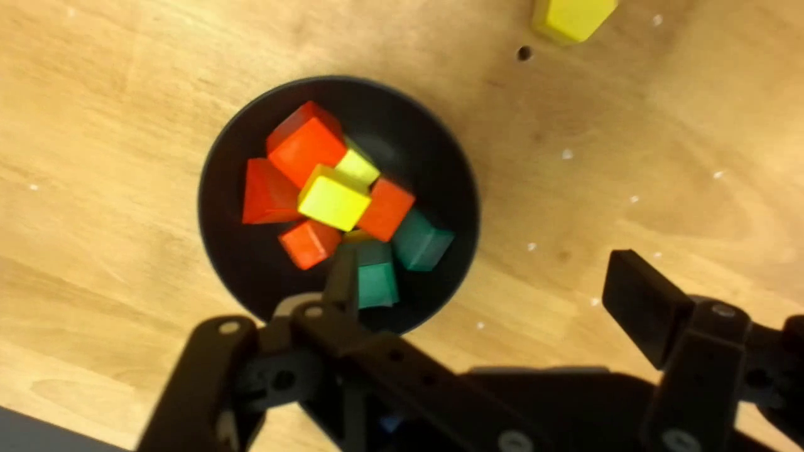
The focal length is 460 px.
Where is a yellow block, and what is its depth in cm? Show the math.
Location: (333, 196)
Edges: (305, 184), (361, 213)
Size in pixels = √((361 - 305)² + (213 - 184)²) = 63 px
True size ≈ 3.9 cm
Depth = focal length · true size / size in pixels = 460 · 3.9 / 63 = 28.5 cm
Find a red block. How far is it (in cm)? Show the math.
Location: (311, 240)
Edges: (300, 222), (324, 259)
Size in pixels = √((324 - 300)² + (259 - 222)²) = 44 px
True size ≈ 3.0 cm
Depth = focal length · true size / size in pixels = 460 · 3.0 / 44 = 31.4 cm
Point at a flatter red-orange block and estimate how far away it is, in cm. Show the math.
Location: (305, 145)
Edges: (286, 120), (326, 165)
Size in pixels = √((326 - 286)² + (165 - 120)²) = 60 px
True size ≈ 3.8 cm
Depth = focal length · true size / size in pixels = 460 · 3.8 / 60 = 29.1 cm
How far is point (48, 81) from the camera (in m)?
0.32
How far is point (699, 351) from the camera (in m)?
0.09
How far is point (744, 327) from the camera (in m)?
0.11
